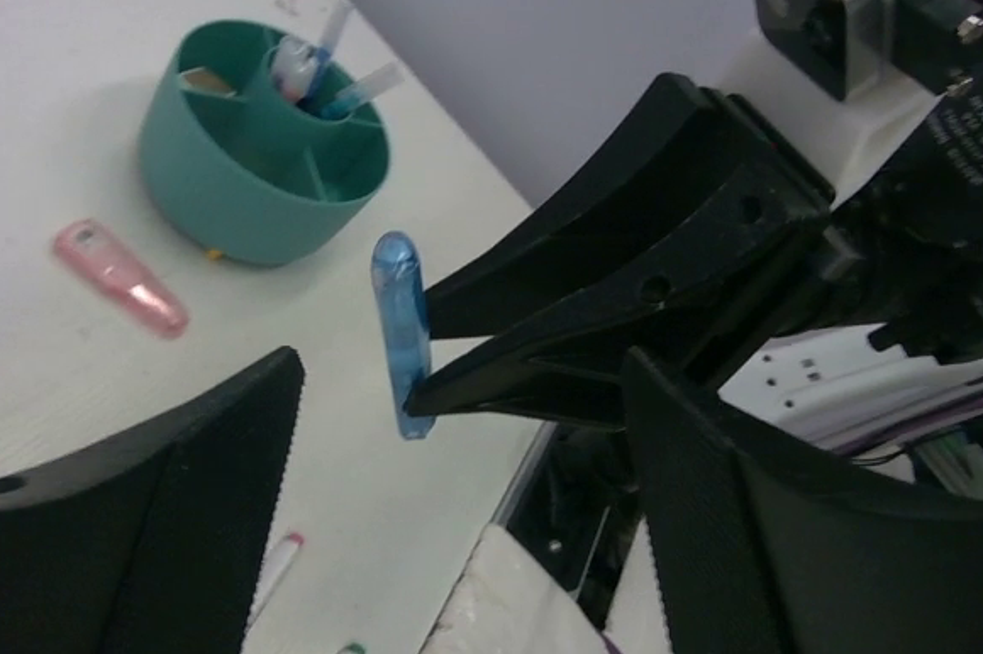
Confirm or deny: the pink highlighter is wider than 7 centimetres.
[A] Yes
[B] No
[B]
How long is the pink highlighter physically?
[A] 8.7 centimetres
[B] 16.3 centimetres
[A]
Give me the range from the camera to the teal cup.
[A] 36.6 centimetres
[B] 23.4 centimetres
[A]
